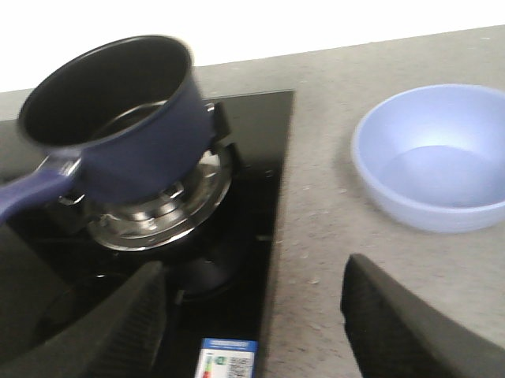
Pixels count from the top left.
The light-blue bowl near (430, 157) — how far ahead of the fingertips along the approach axis? -> 275 mm or so.
quick check: the light-blue bowl left or right of the tool tip -> I'm going with right.
